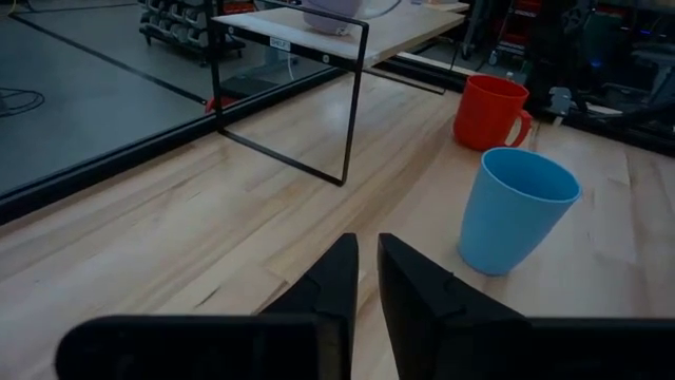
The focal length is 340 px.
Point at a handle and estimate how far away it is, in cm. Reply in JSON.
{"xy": [525, 117], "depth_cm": 44.7}
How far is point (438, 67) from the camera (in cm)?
77.4
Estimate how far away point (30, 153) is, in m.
1.75
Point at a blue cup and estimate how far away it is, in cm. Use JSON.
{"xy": [502, 222], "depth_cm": 27.1}
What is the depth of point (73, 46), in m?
3.00
